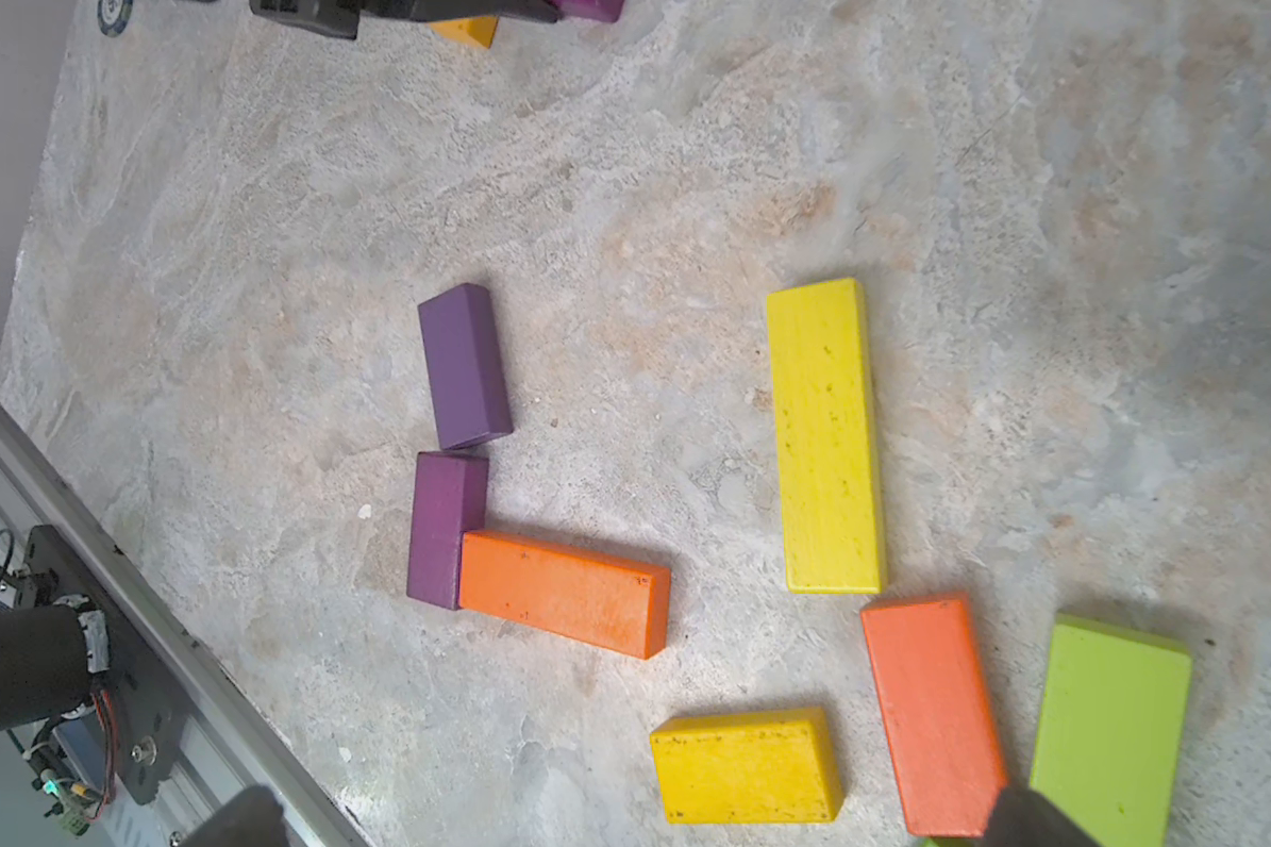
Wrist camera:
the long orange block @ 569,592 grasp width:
0.031 m.
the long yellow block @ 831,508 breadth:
0.029 m.
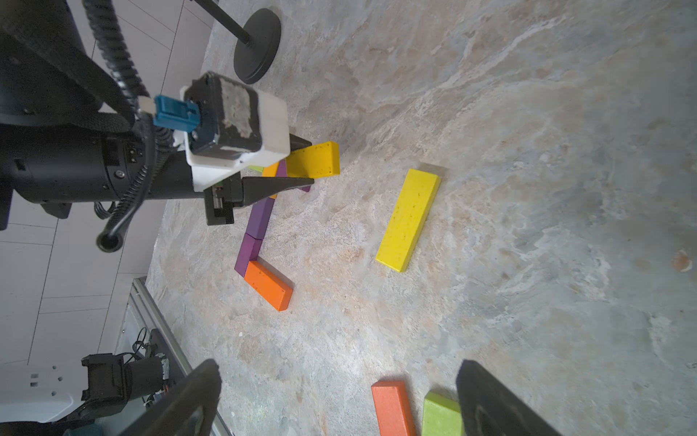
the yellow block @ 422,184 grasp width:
0.031 m.
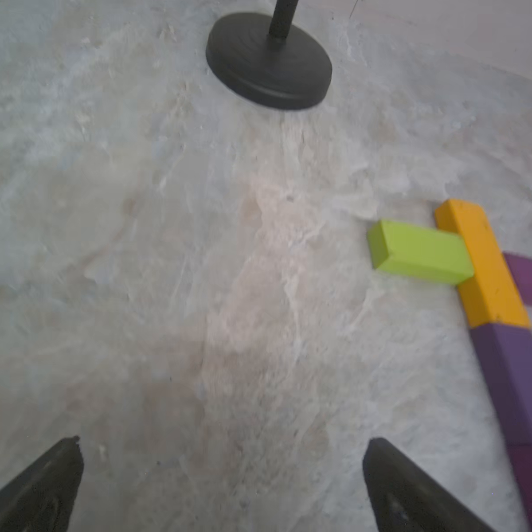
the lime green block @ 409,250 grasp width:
0.035 m.
